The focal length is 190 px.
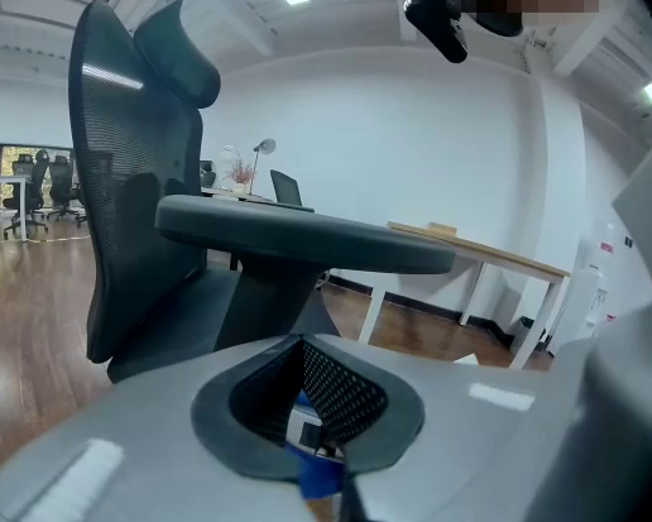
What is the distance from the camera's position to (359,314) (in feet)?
5.17

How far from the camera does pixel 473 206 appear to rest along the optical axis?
1535 mm

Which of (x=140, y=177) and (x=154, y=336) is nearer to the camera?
(x=140, y=177)

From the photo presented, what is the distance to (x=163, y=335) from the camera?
286 mm

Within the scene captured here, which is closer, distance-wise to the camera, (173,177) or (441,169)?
(173,177)

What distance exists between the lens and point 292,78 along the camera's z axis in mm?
1702

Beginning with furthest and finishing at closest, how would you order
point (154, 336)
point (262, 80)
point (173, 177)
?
point (262, 80)
point (173, 177)
point (154, 336)

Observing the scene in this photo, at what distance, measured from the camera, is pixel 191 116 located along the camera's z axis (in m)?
0.38

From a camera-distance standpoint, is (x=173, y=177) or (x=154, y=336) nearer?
(x=154, y=336)

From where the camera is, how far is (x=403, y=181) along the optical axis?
5.482 feet

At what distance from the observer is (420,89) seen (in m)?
1.38

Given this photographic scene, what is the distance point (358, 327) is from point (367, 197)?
119.1 centimetres

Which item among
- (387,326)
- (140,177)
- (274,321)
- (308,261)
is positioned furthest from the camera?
(387,326)

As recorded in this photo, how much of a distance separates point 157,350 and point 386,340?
1325mm

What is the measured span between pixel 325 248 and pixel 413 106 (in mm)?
2178

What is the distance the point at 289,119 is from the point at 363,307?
86.15 inches

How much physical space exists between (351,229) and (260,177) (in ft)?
7.85

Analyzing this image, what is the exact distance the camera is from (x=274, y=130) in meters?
1.93

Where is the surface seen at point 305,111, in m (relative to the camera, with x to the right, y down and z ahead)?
(-0.188, -1.678, 1.774)

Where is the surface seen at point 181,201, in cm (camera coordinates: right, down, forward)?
(-7.8, -3.2, 8.3)

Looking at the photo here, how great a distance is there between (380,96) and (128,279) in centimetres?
230.2

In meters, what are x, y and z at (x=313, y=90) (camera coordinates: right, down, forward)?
(-0.072, -1.919, 1.677)

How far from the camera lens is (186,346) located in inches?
11.06
